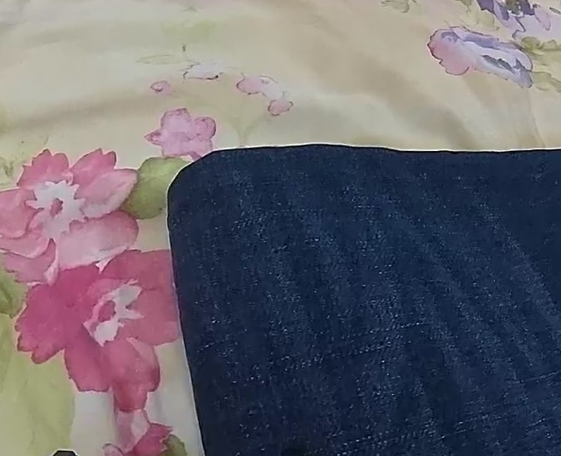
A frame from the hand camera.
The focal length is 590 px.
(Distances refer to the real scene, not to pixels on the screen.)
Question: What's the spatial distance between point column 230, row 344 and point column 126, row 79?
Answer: 6.7 inches.

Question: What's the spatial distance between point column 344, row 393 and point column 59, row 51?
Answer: 9.7 inches.

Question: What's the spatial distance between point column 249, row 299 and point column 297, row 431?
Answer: 2.0 inches.

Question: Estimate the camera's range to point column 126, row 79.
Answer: 11.6 inches.

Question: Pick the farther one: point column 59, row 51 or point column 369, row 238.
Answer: Point column 59, row 51.

